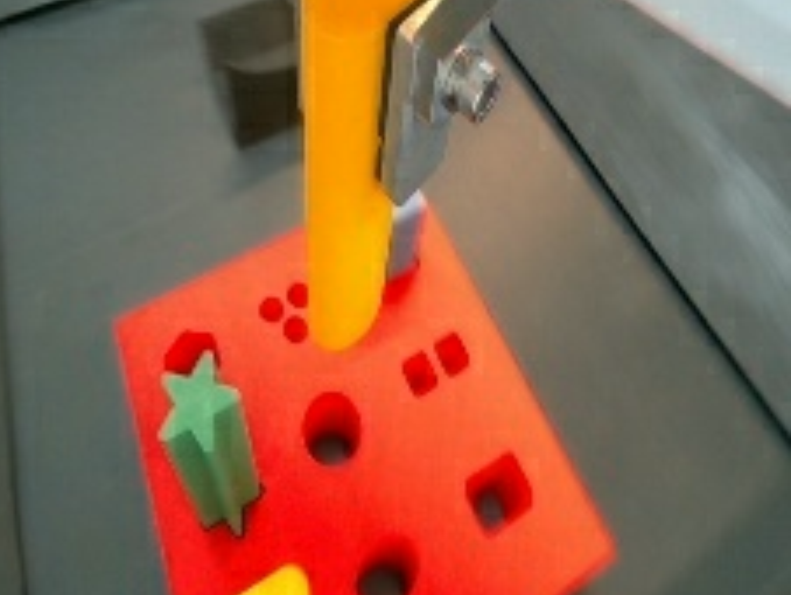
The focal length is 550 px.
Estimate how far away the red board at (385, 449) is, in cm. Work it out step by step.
True size ≈ 22.8 cm
Edge pixels: (165, 560), (522, 381)
Size in pixels = sqrt((522 - 165)^2 + (560 - 381)^2) = 399 px
Distance from the camera = focal length * true size / size in pixels = 550 * 22.8 / 399 = 31.4 cm
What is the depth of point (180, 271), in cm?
44.2
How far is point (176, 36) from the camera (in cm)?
57.0
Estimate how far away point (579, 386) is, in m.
0.402
